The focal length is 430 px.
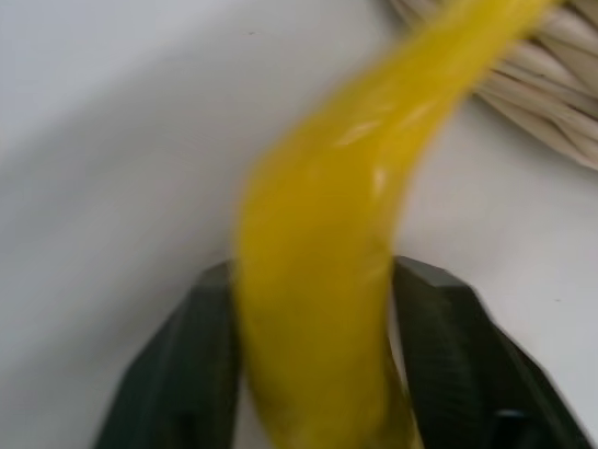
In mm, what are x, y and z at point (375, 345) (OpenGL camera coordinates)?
(14, -22, -78)

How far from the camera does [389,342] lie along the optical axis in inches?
3.21

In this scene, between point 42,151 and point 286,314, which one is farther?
point 42,151

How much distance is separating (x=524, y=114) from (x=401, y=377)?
6.7 cm

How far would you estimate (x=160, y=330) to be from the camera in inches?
2.60

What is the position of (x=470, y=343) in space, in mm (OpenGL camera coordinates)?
(26, -18, -66)

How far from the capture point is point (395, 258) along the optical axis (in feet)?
0.278

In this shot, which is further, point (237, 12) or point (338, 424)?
point (237, 12)

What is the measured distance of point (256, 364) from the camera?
0.242ft

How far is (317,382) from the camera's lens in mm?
74

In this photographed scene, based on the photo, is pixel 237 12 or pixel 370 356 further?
pixel 237 12

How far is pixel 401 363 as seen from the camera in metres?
0.088

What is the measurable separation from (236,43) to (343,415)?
0.096m

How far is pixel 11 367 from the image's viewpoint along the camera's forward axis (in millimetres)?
97

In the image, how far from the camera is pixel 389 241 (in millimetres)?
81

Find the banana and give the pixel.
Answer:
(323, 298)

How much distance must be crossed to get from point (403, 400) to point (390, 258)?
0.088 ft
